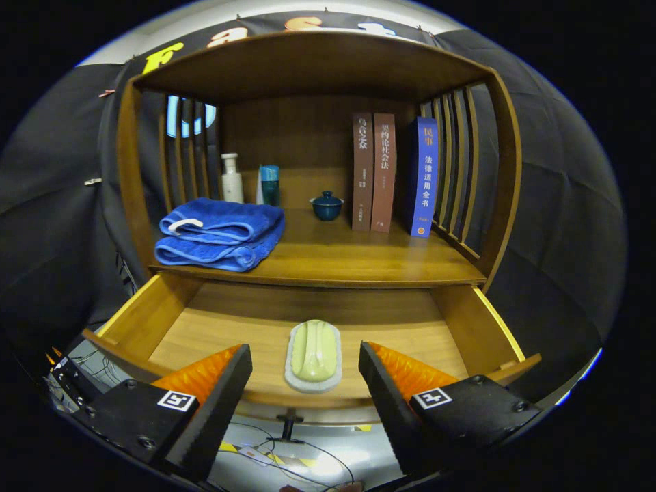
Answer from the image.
Between the spot at pixel (251, 152) and the spot at pixel (124, 294), the one closer to the camera is the spot at pixel (251, 152).
Of the teal bottle at pixel (270, 184) and the wooden drawer at pixel (165, 314), the one farther from the camera is the teal bottle.
The scene depth at the countertop at pixel (356, 263) is 31.7 centimeters.
Out of the folded blue towel at pixel (220, 234) and the small dark blue lidded cup at pixel (326, 205), closest to the camera is the folded blue towel.
The small dark blue lidded cup at pixel (326, 205) and the wooden drawer at pixel (165, 314) are 39.2 centimeters apart.
